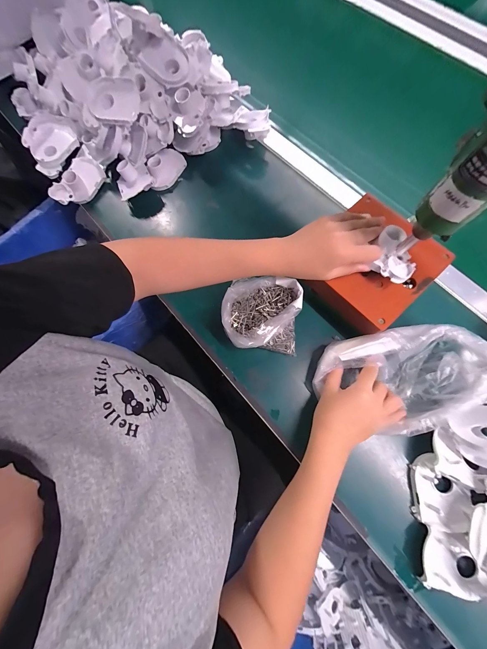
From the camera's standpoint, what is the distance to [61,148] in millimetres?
462

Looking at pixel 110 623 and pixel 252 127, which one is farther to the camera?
pixel 252 127

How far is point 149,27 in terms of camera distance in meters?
0.373

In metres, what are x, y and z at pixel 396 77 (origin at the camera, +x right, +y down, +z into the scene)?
(0.651, -1.062, 1.092)

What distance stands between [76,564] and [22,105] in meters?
0.807

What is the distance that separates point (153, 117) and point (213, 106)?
108 millimetres

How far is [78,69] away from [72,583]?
696mm

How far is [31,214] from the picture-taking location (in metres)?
0.630

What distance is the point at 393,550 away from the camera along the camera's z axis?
31.9 centimetres

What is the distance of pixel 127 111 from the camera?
0.416 metres

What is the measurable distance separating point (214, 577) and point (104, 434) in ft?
0.512

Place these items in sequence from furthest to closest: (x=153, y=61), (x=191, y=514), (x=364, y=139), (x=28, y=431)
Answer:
1. (x=364, y=139)
2. (x=153, y=61)
3. (x=191, y=514)
4. (x=28, y=431)

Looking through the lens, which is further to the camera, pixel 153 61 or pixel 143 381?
pixel 153 61

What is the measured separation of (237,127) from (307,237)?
1.028 feet

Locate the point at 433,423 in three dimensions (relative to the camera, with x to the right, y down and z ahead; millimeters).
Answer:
(245, 127, 331)

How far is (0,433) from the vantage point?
16.9 centimetres

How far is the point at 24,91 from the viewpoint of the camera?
1.618 feet

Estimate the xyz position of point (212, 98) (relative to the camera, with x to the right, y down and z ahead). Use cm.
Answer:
(-5.7, -40.3, 44.2)

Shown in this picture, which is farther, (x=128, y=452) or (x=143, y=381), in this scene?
(x=143, y=381)

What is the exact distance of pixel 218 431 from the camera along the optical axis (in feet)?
1.366

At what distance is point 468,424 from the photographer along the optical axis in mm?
324

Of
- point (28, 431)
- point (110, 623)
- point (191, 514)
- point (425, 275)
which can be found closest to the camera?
point (110, 623)

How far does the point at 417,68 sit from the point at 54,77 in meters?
1.348
